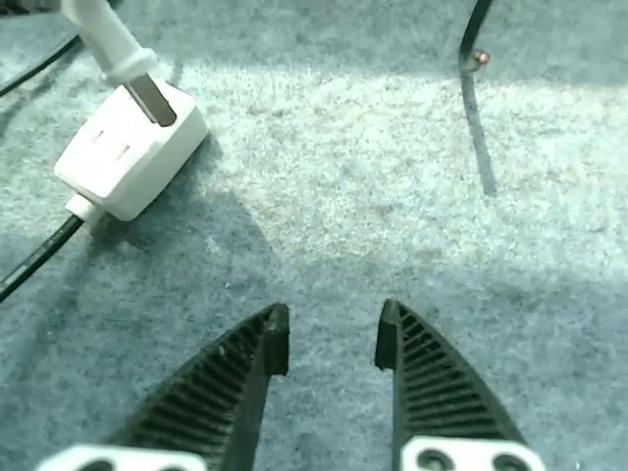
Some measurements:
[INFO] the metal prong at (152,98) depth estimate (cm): 12
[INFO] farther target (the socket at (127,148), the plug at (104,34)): socket
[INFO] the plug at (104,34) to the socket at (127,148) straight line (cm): 5
